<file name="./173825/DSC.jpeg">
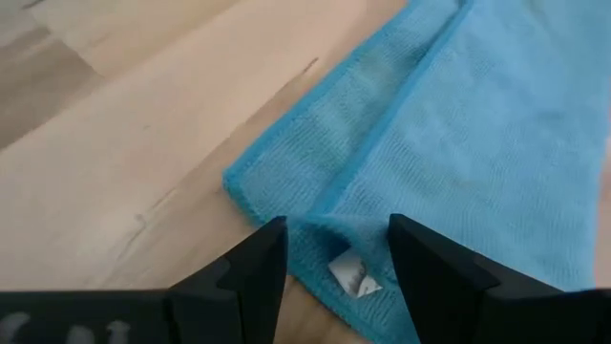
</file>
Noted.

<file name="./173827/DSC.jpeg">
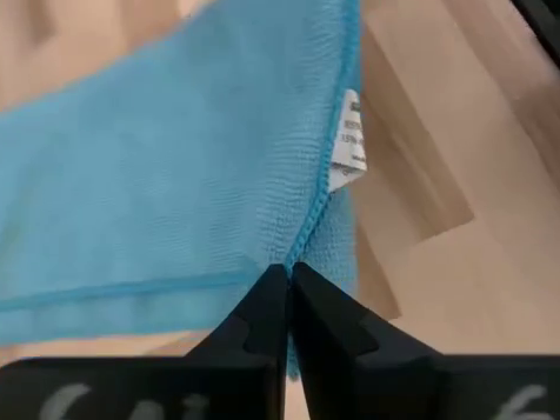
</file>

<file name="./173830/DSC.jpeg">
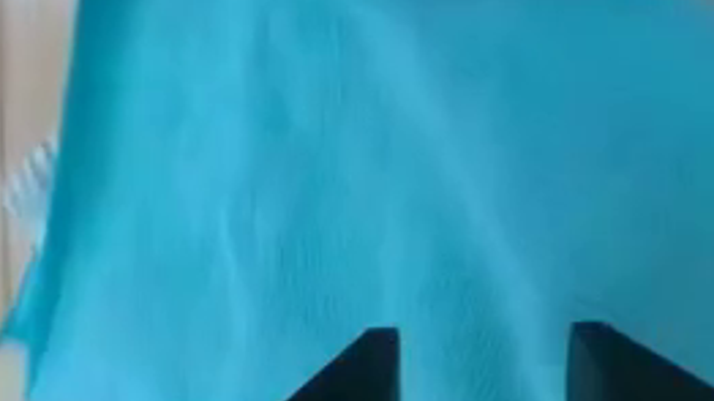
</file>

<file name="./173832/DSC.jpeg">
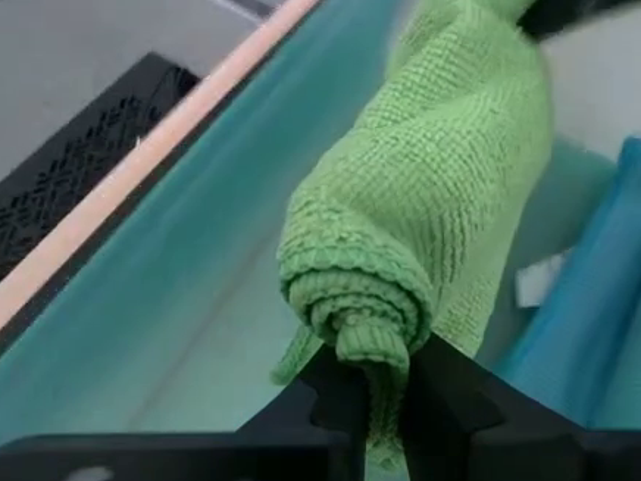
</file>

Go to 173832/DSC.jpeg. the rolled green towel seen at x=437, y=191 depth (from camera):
103 millimetres
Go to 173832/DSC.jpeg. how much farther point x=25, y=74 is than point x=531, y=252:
985 millimetres
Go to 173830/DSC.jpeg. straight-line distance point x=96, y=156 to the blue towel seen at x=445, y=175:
124 millimetres
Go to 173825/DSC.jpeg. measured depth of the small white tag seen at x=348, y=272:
117 millimetres
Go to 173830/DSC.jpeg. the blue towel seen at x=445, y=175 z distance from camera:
166 millimetres
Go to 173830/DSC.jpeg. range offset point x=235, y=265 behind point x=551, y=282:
58 millimetres
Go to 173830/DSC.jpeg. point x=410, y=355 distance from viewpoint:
169 millimetres
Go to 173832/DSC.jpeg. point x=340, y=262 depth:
87 millimetres
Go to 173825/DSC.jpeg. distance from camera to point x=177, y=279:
101 millimetres
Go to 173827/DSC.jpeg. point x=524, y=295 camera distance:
157 millimetres
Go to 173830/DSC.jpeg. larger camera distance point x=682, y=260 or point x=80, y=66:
point x=80, y=66
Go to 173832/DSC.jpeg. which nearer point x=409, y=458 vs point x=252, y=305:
point x=409, y=458
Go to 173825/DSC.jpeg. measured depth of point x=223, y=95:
129 millimetres
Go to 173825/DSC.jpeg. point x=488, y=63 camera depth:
183 millimetres
